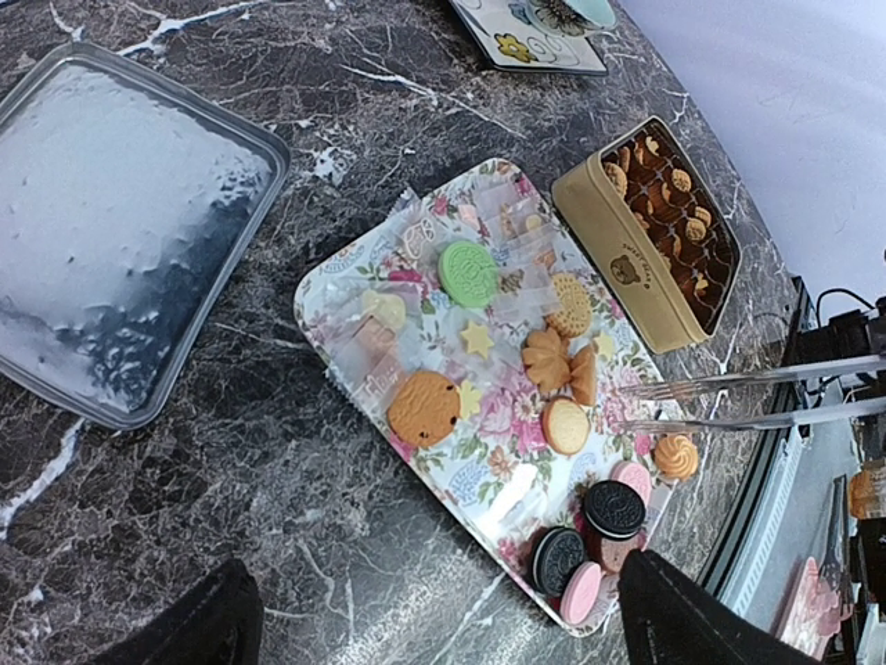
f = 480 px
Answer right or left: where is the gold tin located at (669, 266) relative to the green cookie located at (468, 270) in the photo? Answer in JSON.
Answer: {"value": "right"}
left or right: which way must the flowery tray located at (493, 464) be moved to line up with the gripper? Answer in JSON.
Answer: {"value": "left"}
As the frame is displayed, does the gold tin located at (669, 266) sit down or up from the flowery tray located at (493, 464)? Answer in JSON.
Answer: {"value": "up"}
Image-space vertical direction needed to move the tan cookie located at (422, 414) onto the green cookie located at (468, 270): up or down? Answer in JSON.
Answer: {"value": "up"}
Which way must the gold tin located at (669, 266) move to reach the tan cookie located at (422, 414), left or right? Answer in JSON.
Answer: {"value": "left"}
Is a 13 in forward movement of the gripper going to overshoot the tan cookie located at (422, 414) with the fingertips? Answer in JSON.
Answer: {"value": true}
